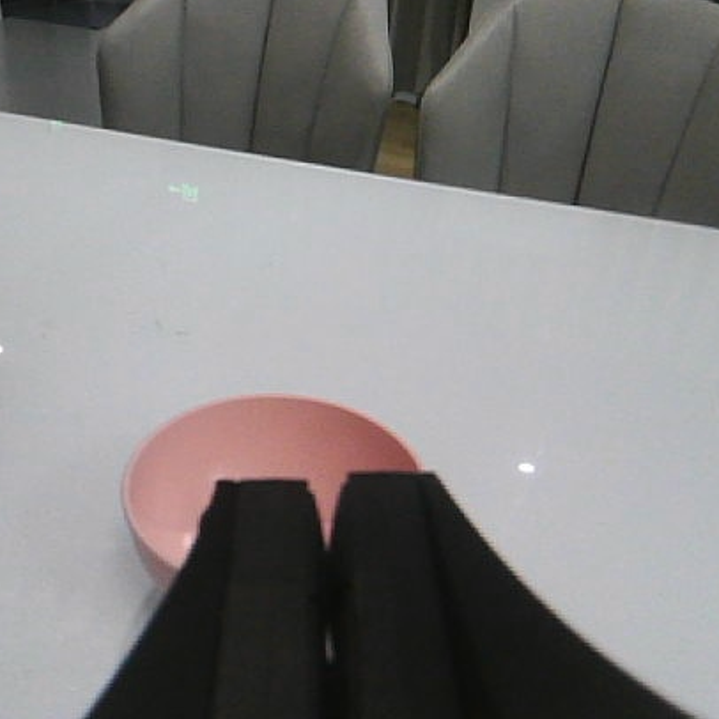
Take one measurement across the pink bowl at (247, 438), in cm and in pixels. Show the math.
Real span ~ 12.6 cm
Edge pixels: (127, 513), (389, 432)
Span in the image = sqrt((389 - 127)**2 + (513 - 432)**2) = 274 px
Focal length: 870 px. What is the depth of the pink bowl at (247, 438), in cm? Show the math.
Distance = focal length * real span / span in the image = 870 * 12.6 / 274 = 40.0 cm
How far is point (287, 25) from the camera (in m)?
1.388
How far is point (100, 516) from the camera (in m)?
0.436
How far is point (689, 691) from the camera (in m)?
0.368
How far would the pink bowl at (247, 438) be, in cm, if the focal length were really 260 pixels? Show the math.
Distance = focal length * real span / span in the image = 260 * 12.6 / 274 = 12.0 cm
